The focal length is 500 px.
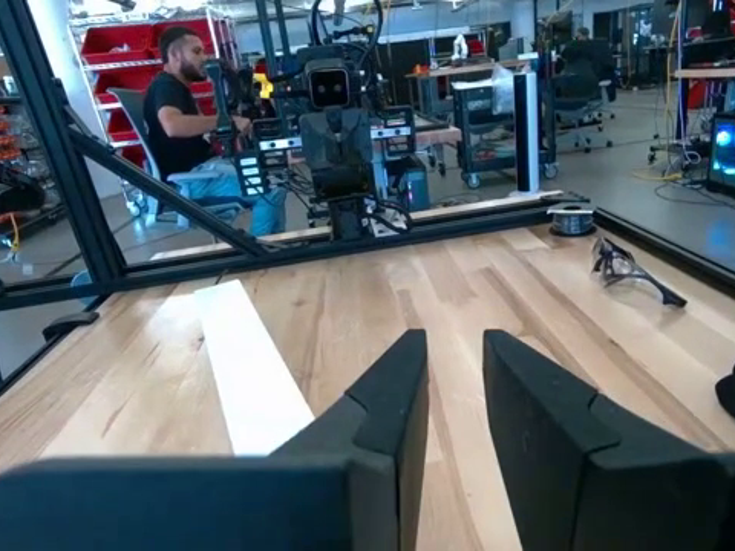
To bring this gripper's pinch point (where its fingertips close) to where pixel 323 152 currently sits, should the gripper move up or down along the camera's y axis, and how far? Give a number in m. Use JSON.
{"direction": "up", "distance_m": 0.153}

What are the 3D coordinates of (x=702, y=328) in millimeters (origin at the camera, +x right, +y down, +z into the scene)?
(293, 46, 411)

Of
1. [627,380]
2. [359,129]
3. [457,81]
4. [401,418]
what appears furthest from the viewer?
[457,81]

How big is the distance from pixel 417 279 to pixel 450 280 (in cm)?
4.5

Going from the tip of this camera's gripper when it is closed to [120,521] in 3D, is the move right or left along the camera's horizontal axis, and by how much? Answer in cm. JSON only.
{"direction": "left", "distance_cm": 3.8}

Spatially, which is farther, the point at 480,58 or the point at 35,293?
the point at 480,58

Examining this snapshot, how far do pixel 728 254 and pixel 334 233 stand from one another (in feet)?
7.259

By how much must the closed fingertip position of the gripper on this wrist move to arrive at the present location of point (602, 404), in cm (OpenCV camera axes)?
(1.4, 0.0, -3.8)

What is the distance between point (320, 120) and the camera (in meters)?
0.545

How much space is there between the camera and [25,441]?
420 millimetres

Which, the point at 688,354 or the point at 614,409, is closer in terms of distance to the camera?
the point at 614,409

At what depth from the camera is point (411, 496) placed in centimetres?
7.7

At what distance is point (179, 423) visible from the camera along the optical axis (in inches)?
16.12

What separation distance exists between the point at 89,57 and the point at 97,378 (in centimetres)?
379.9

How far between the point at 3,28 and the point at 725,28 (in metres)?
3.621

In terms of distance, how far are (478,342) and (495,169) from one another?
3.342 m

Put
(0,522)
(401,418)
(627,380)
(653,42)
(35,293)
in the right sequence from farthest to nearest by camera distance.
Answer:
(653,42) → (35,293) → (627,380) → (401,418) → (0,522)

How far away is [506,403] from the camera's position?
0.284 ft

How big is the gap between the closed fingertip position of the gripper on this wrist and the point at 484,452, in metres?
0.240

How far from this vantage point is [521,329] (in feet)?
1.512

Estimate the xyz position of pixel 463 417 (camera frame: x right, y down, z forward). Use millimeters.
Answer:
(70, 103, 358)

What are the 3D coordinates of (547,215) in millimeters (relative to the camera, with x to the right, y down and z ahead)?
(282, -95, 761)

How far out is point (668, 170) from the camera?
11.419 feet

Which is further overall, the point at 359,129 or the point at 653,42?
the point at 653,42

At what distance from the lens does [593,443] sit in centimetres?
6.0

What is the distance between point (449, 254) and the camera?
2.242 ft

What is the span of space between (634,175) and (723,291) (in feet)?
11.978
